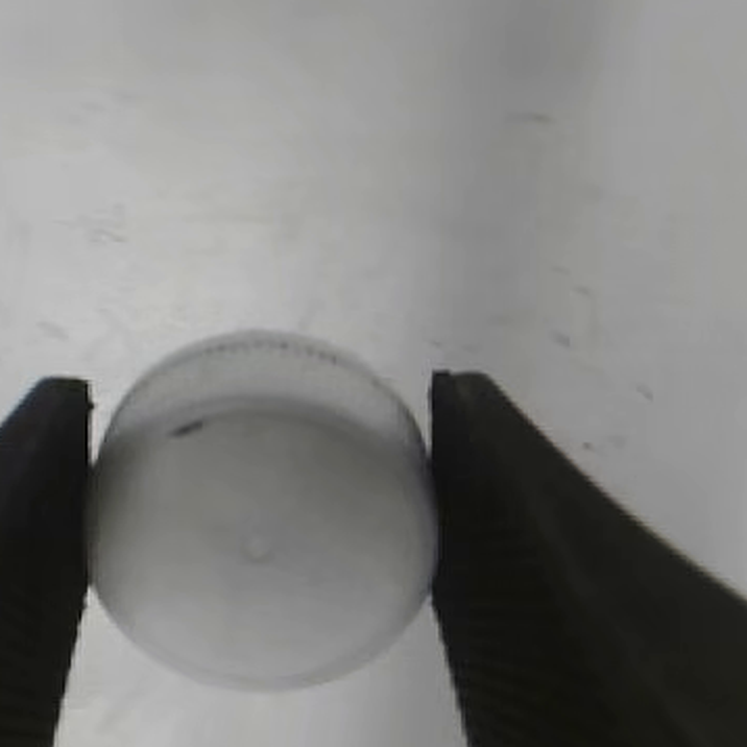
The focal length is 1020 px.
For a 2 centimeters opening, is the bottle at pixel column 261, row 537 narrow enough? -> no
